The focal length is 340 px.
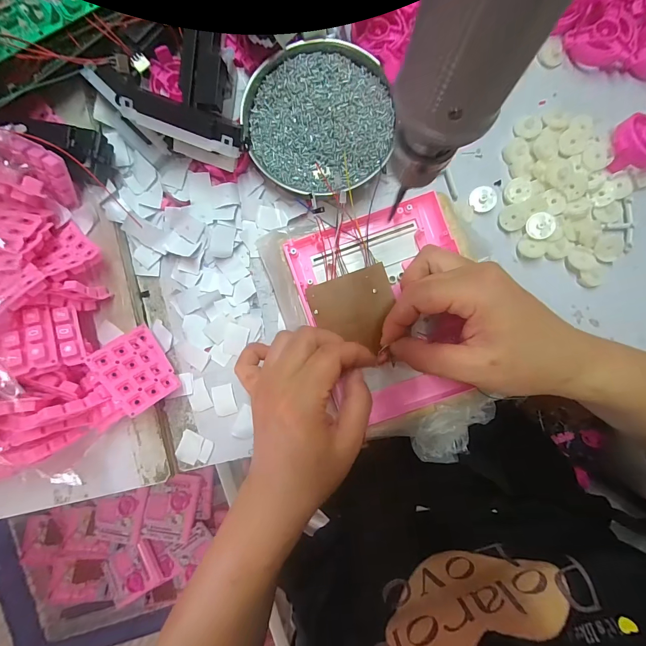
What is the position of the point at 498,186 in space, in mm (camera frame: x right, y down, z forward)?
(162, -126, 315)

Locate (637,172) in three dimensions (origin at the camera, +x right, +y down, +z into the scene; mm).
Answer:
(279, -134, 302)

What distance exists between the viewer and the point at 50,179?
290mm

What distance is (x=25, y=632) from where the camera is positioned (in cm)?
91.5

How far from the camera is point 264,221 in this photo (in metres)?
0.32

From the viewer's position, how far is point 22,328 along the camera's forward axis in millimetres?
251

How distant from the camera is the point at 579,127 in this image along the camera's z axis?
308 millimetres

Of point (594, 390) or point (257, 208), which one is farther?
point (257, 208)

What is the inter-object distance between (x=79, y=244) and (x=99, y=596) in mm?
1168

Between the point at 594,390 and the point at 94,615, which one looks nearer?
the point at 594,390

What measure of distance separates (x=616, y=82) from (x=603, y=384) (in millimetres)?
306

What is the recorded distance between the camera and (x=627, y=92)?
315mm

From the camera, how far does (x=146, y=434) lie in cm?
30.9

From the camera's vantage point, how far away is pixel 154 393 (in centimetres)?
28.2

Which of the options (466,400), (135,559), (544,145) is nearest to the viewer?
(466,400)

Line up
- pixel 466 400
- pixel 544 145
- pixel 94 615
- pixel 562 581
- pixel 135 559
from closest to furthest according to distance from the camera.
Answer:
pixel 562 581
pixel 466 400
pixel 544 145
pixel 135 559
pixel 94 615

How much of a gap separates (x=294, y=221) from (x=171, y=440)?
0.769 feet

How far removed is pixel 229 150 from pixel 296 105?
0.09 m

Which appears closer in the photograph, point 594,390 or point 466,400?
point 594,390

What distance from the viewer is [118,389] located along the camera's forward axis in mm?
268

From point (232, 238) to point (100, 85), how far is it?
0.534 ft

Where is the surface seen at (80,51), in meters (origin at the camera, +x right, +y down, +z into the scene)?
(-0.202, -0.226, 0.283)

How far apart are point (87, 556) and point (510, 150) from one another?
133.4cm
